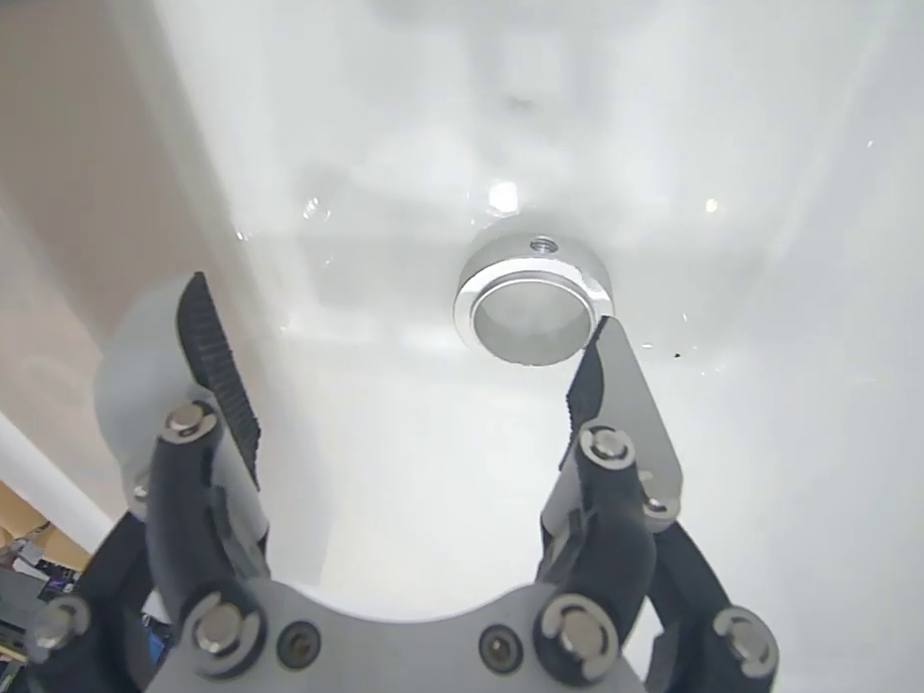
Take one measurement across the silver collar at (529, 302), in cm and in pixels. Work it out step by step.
Real size ≈ 4.7 cm
Edges: (499, 359), (567, 232)
Apparent size = sqrt((567 - 499)^2 + (359 - 232)^2) = 144 px
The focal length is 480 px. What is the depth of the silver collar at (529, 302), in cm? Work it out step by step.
Depth = focal length * real size / apparent size = 480 * 4.7 / 144 = 15.7 cm
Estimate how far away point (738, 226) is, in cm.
12.9
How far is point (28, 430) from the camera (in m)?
0.106
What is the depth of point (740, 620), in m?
0.068
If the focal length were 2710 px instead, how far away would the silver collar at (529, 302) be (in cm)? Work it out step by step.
Depth = focal length * real size / apparent size = 2710 * 4.7 / 144 = 88.5 cm
